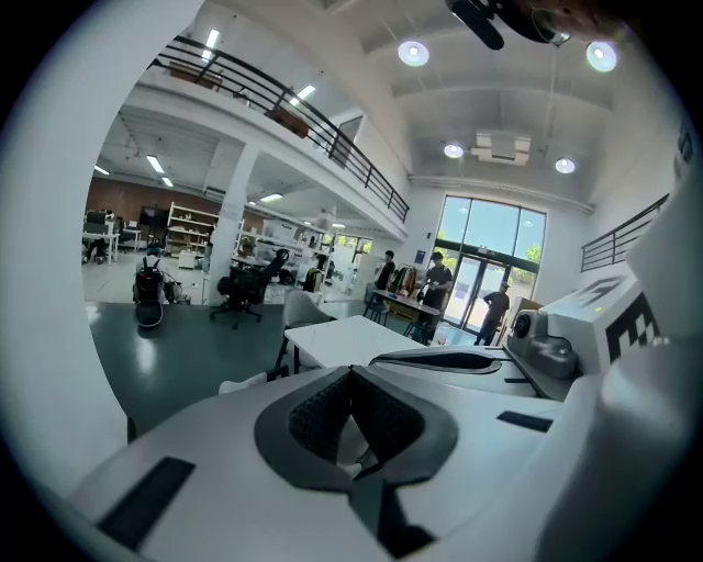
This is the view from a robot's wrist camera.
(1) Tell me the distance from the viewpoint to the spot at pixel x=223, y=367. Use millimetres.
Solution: It's 1055 millimetres away.
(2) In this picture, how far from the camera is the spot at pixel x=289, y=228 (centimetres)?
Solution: Roughly 264.7 centimetres from the viewpoint.
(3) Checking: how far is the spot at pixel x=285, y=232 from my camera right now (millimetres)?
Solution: 2615 millimetres.
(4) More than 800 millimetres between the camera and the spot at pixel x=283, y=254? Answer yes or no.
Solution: Yes.
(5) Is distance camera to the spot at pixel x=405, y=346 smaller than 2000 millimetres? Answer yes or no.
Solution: Yes.
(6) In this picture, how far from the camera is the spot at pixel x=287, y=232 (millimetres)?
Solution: Approximately 2642 millimetres.
